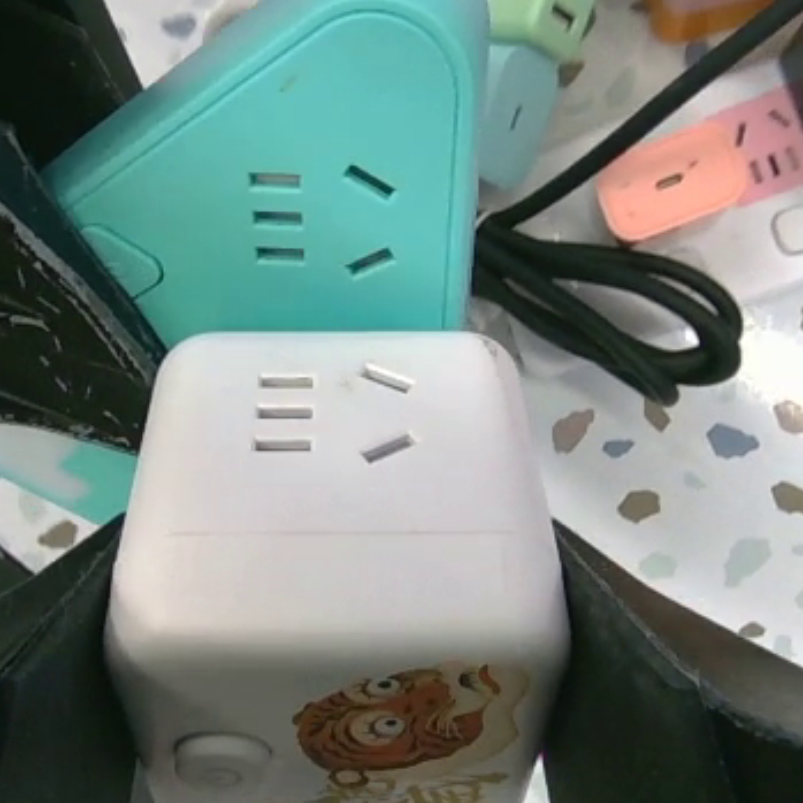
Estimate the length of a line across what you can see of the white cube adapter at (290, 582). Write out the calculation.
Real span ≈ 5.3 cm
Endpoints: (113, 584), (559, 580)
Span in the image = sqrt((559 - 113)^2 + (584 - 580)^2) = 446 px
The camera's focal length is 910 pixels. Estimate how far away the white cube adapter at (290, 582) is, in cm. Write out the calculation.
Depth = focal length * real span / span in the image = 910 * 5.3 / 446 = 10.8 cm
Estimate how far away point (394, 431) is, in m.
0.124
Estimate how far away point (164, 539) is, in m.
0.110
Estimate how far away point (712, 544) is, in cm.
34.9
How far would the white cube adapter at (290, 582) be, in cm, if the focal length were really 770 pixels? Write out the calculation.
Depth = focal length * real span / span in the image = 770 * 5.3 / 446 = 9.2 cm
